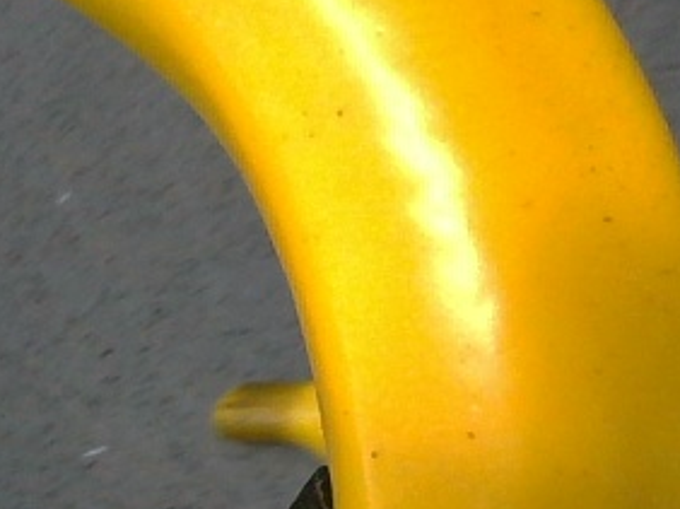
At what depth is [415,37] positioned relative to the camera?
0.237 feet

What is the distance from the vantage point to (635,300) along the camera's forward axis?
6.9cm

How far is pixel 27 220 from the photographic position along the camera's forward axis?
1.101ft

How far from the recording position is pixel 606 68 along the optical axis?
7.5cm

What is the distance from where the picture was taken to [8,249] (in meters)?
0.330

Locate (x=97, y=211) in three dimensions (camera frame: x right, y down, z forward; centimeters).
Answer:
(-8.2, -1.5, 33.5)

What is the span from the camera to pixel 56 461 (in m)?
0.289

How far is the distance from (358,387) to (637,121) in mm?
30

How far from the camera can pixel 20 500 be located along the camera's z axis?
284 mm

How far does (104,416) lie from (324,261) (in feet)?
0.775

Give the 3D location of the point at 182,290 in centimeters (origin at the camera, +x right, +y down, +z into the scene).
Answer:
(-5.1, 1.2, 31.6)

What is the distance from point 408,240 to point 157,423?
23.5cm

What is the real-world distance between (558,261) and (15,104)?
328 millimetres

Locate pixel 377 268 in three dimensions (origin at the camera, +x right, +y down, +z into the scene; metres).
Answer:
(0.003, 0.001, 0.072)

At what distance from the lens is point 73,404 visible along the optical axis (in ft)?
0.979

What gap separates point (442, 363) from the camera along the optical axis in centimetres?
6.9
